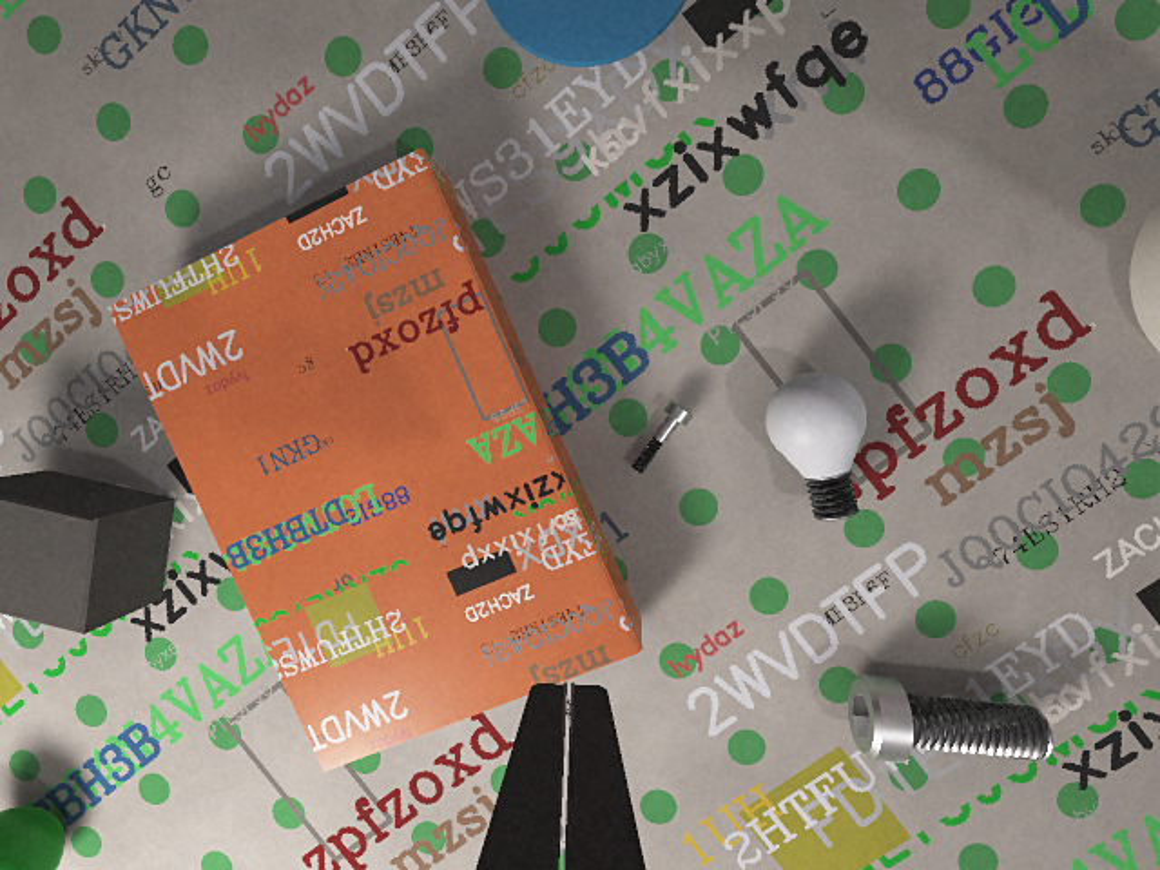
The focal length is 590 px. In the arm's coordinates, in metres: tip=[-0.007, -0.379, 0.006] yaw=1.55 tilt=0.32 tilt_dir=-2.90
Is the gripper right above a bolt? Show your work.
Bolt: at (662, 434)
Where the gripper would land: (597, 554)
Error right in the image ≈ 0.023 m
Error up in the image ≈ 0.045 m
Image right, in the arm's axes = (cos(yaw), sin(yaw)) = (cos(1.55), sin(1.55)) = (0.021, 1.000)
Image up, in the arm's axes = (-sin(yaw), cos(yaw)) = (-1.000, 0.021)
Move = error right * image right + error up * image up = 0.023 * (0.021, 1.000) + 0.045 * (-1.000, 0.021) = (-0.045, 0.024) m
Goal = tip + move = (-0.007, -0.379) + (-0.045, 0.024) = (-0.052, -0.355) m
Distance to move = sqrt((-0.045)^2 + 0.024^2) = 0.051 m
Lined up (within 0.02 m)? 0.051 >= 0.02, so no
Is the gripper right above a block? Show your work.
Block: at (80, 550)
Where the gripper would land: (597, 554)
Error right in the image ≈ -0.202 m
Error up in the image ≈ -0.009 m
Image right, in the arm's axes = (cos(yaw), sin(yaw)) = (cos(1.55), sin(1.55)) = (0.021, 1.000)
Image up, in the arm's axes = (-sin(yaw), cos(yaw)) = (-1.000, 0.021)
Move = error right * image right + error up * image up = -0.202 * (0.021, 1.000) + (-0.009) * (-1.000, 0.021) = (0.005, -0.202) m
Goal = tip + move = (-0.007, -0.379) + (0.005, -0.202) = (-0.002, -0.581) m
Distance to move = sqrt(0.005^2 + (-0.202)^2) = 0.202 m
Lined up (within 0.02 m)? 0.202 >= 0.02, so no
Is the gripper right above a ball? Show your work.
Ball: at (29, 840)
Where the gripper would land: (597, 554)
Error right in the image ≈ -0.250 m
Error up in the image ≈ -0.151 m
Image right, in the arm's axes = (cos(yaw), sin(yaw)) = (cos(1.55), sin(1.55)) = (0.021, 1.000)
Image up, in the arm's axes = (-sin(yaw), cos(yaw)) = (-1.000, 0.021)
Move = error right * image right + error up * image up = -0.250 * (0.021, 1.000) + (-0.151) * (-1.000, 0.021) = (0.146, -0.253) m
Goal = tip + move = (-0.007, -0.379) + (0.146, -0.253) = (0.139, -0.632) m
Distance to move = sqrt(0.146^2 + (-0.253)^2) = 0.292 m
Lined up (within 0.02 m)? 0.292 >= 0.02, so no
